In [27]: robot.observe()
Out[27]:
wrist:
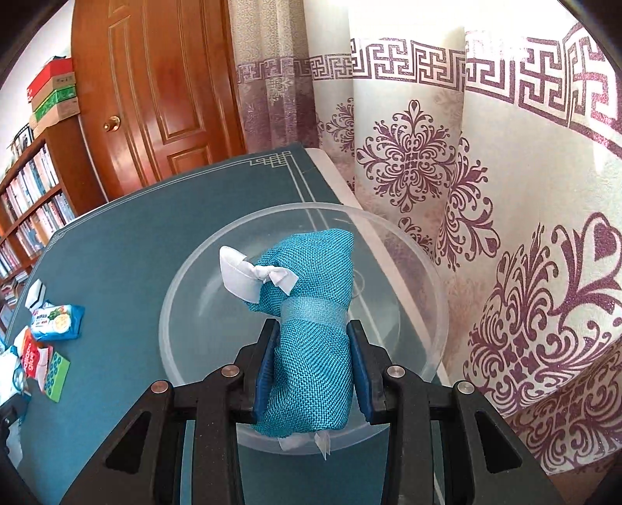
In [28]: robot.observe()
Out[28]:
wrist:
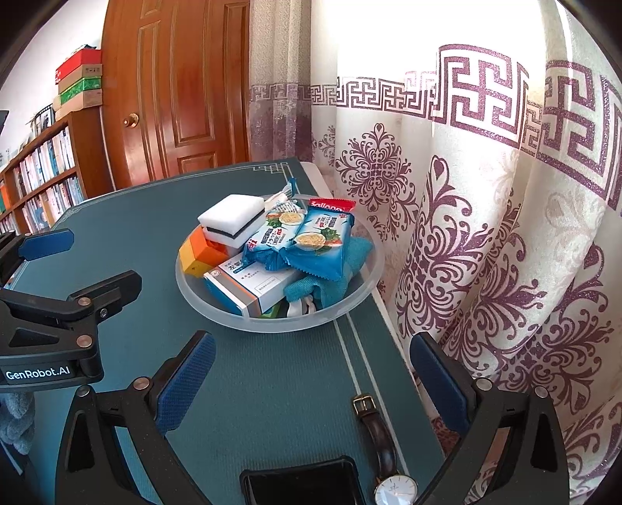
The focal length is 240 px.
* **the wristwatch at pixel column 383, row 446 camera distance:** 4.7 inches
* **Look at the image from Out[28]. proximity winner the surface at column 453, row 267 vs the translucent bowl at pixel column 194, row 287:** The surface at column 453, row 267
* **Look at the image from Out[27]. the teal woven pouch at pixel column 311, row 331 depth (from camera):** 3.9 inches
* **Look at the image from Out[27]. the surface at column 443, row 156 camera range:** 9.1 inches
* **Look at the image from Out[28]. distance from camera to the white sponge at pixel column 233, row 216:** 7.8 inches
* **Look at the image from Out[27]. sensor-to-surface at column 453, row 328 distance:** 6.8 inches
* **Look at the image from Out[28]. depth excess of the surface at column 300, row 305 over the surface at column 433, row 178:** 3.1 inches
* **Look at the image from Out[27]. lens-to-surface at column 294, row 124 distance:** 17.8 inches
